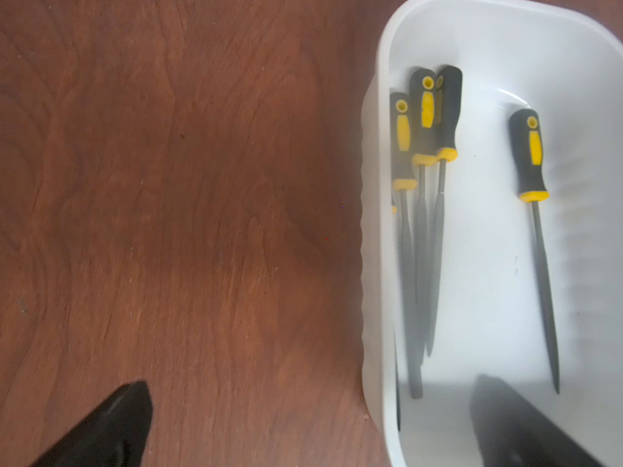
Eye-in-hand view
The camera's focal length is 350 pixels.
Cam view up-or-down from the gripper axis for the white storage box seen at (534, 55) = up
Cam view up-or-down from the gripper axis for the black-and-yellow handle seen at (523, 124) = up
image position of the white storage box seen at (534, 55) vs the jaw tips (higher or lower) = higher
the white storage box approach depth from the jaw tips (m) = 0.20
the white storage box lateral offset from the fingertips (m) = 0.16 to the right
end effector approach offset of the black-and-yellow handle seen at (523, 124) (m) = 0.18
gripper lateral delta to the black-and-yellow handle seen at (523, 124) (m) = 0.15 to the right
